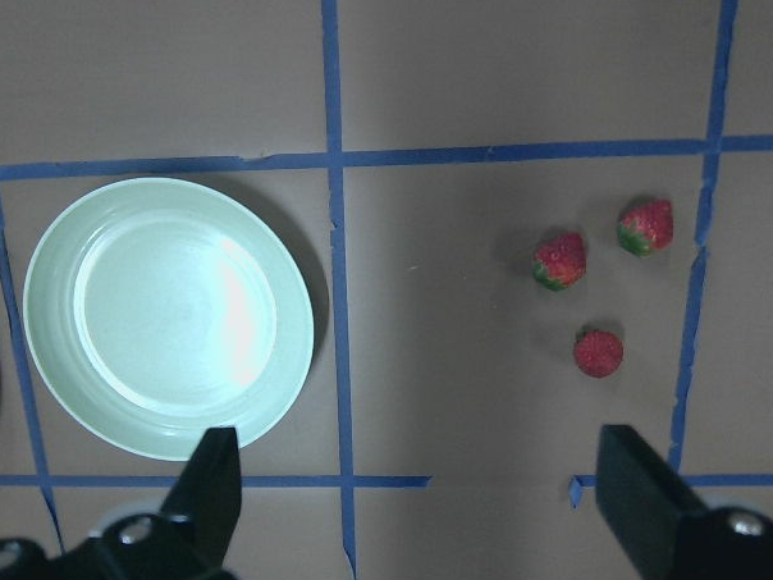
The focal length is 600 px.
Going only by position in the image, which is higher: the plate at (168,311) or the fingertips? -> the plate at (168,311)
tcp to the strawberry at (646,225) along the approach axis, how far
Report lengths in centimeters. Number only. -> 22
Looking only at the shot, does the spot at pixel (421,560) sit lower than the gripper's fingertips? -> yes
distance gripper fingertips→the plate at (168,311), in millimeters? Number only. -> 301
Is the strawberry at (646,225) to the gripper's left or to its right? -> right
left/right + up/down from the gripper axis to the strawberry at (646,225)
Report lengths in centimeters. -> 15 right, 4 up
